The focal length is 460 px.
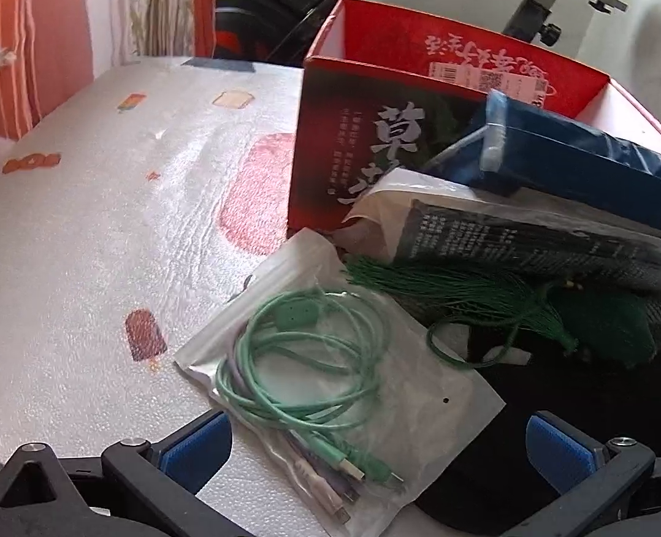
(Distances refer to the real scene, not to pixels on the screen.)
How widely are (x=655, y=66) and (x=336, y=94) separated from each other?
0.832 metres

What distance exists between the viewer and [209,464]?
0.385ft

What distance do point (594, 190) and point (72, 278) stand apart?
0.993 feet

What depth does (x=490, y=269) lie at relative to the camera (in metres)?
0.233

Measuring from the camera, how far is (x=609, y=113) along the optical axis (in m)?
0.387

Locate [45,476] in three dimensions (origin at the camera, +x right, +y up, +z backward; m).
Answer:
(-0.059, -0.039, -0.072)

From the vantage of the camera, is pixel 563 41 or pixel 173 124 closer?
pixel 173 124

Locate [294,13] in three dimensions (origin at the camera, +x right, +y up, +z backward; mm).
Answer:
(-86, 534, -850)

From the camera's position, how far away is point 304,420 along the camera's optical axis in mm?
205

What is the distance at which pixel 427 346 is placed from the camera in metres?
0.221

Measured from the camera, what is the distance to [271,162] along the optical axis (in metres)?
0.384

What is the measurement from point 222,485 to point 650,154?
26.5 centimetres

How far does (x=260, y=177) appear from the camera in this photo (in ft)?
1.203

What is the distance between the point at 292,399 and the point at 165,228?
6.40 inches

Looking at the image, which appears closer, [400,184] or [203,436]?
[203,436]

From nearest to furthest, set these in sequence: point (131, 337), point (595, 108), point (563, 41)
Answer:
1. point (131, 337)
2. point (595, 108)
3. point (563, 41)

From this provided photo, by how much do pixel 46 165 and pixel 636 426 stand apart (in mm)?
481

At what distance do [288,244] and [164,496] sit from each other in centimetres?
20.6

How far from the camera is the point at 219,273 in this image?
286 millimetres

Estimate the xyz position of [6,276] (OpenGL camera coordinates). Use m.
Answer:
(-0.222, 0.000, -0.255)

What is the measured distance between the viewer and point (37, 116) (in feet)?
1.316

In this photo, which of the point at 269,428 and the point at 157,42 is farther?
the point at 157,42

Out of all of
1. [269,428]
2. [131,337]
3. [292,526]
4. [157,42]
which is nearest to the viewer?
[292,526]
